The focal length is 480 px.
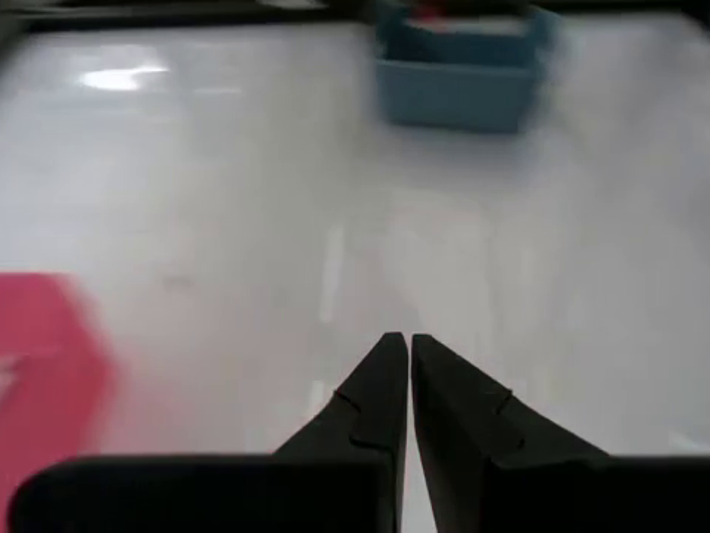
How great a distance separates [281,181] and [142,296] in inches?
5.17

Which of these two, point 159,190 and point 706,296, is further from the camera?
point 159,190

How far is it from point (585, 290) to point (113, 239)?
1.051ft

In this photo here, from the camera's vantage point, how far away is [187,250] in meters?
0.332

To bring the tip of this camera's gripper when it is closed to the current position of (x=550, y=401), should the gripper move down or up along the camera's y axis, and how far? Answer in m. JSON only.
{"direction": "down", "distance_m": 0.052}

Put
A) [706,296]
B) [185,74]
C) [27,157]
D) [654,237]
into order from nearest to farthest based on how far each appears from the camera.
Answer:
[706,296], [654,237], [27,157], [185,74]

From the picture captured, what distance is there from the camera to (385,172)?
36.9cm

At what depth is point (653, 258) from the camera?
303 millimetres

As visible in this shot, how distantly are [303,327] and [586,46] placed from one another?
0.400 metres

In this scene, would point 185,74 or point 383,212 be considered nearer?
point 383,212

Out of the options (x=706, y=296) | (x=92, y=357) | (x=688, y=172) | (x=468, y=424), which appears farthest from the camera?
(x=688, y=172)

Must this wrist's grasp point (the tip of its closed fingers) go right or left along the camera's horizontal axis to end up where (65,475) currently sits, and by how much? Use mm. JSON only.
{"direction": "left", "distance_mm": 34}

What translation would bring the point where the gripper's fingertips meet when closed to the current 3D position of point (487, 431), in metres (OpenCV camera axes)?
(0.005, 0.002, -0.046)

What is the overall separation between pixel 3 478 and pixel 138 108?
0.321m

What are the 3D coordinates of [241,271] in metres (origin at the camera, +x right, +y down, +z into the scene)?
(-0.074, 0.003, 0.318)

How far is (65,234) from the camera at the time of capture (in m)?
0.350

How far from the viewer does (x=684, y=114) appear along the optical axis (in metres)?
0.391

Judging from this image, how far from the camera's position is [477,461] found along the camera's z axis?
0.061 meters

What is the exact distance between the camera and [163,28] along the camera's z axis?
1.742ft

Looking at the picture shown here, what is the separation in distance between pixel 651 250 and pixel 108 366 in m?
0.339

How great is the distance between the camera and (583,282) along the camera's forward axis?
0.970 feet

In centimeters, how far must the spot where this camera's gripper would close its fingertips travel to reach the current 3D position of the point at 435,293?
19.2

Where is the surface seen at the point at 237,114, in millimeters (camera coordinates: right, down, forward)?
(-104, -134, 427)

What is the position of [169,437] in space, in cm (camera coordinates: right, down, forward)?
(-9.8, 9.0, 25.3)

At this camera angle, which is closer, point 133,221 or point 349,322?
point 349,322

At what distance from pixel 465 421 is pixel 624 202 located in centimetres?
32.8

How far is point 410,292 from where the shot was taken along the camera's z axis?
299 millimetres
